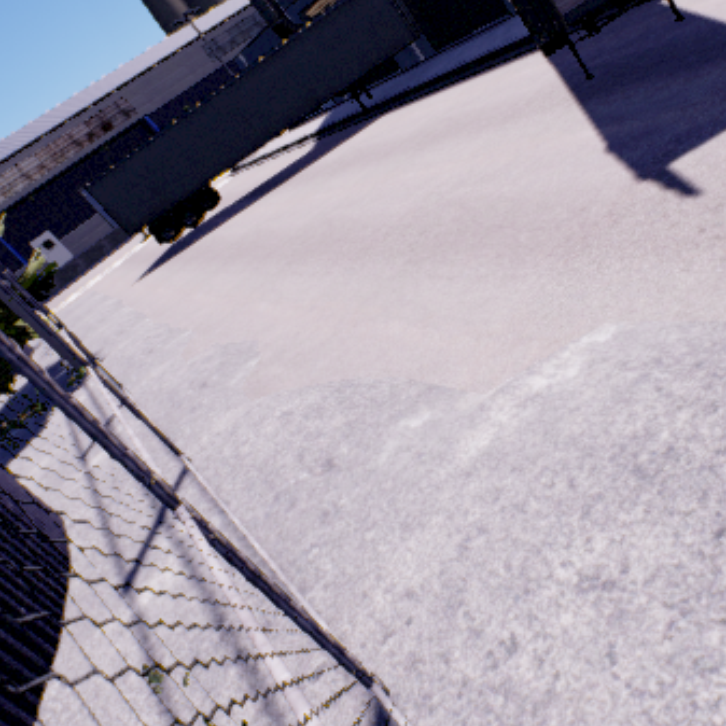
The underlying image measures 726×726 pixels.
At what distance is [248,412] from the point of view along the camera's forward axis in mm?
8474

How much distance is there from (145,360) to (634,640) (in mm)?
12364

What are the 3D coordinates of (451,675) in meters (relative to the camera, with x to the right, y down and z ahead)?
(0.47, 1.49, 3.64)

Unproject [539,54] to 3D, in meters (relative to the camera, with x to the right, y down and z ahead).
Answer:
(3.95, -6.95, 14.27)

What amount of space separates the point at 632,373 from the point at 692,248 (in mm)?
1433

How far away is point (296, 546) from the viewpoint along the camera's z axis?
5.50 m

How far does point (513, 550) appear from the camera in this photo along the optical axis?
3926 mm

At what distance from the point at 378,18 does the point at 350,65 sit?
1.92 m

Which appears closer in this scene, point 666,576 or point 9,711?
point 666,576

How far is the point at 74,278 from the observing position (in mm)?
49408

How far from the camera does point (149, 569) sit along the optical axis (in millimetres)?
6871

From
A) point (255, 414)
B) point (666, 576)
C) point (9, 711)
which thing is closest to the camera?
point (666, 576)

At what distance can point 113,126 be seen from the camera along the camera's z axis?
51584mm

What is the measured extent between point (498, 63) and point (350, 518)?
14.6 m

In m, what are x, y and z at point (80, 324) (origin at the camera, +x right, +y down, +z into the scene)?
(-9.37, -1.58, 25.60)

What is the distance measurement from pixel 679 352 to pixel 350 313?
5.37 m

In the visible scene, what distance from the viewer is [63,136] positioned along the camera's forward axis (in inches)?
1989

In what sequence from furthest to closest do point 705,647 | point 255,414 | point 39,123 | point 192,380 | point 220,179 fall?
point 39,123 → point 220,179 → point 192,380 → point 255,414 → point 705,647

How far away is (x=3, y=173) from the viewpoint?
49450mm

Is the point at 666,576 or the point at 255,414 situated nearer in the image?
the point at 666,576

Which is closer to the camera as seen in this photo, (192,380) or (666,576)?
(666,576)

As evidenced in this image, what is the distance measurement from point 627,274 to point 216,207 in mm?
27844

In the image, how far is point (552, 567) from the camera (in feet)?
12.0
